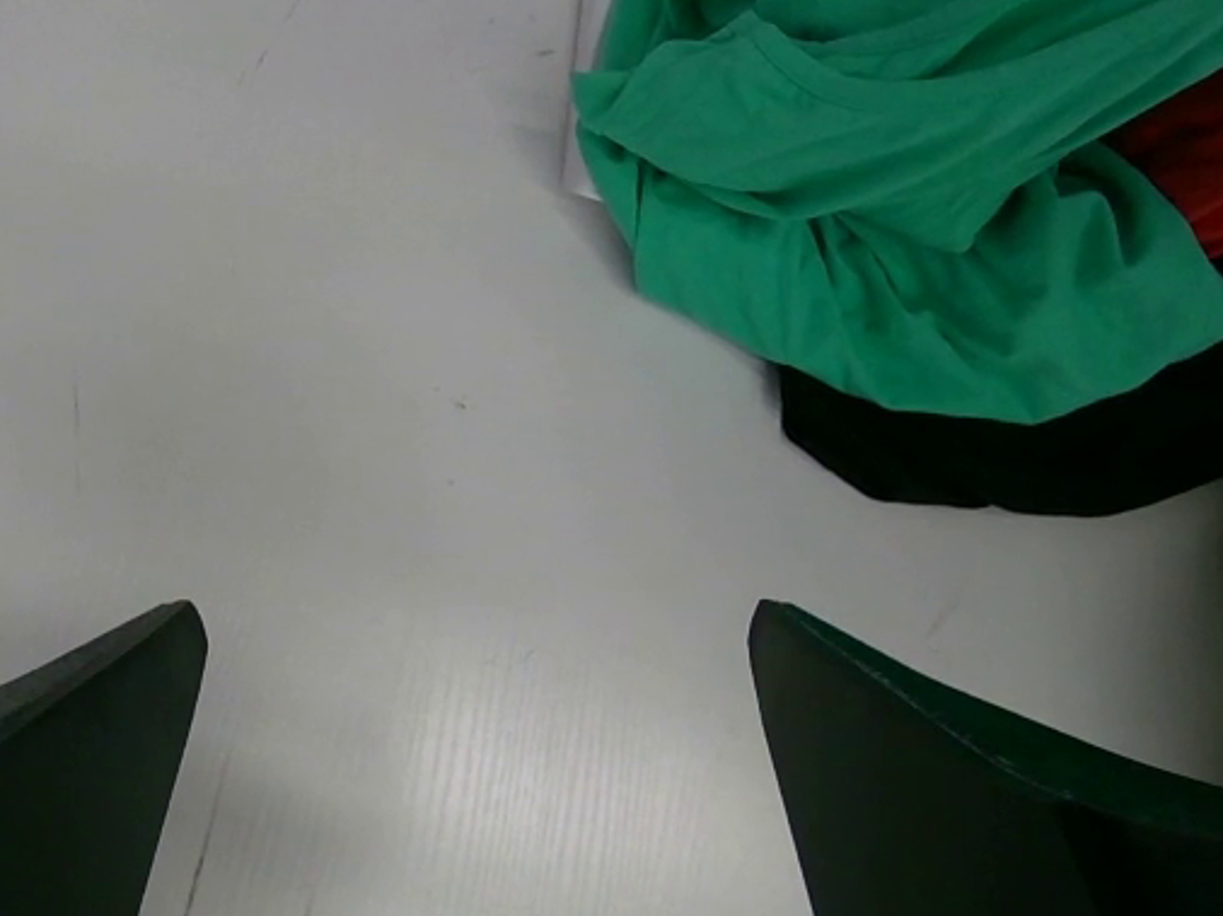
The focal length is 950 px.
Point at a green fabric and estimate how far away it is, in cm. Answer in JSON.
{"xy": [847, 114], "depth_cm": 32.5}
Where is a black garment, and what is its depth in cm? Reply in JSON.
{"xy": [1137, 448], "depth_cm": 43.1}
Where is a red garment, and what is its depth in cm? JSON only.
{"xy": [1190, 143], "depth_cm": 35.7}
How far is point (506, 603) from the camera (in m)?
0.38
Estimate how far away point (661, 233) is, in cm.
39.8
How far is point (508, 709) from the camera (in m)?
0.37
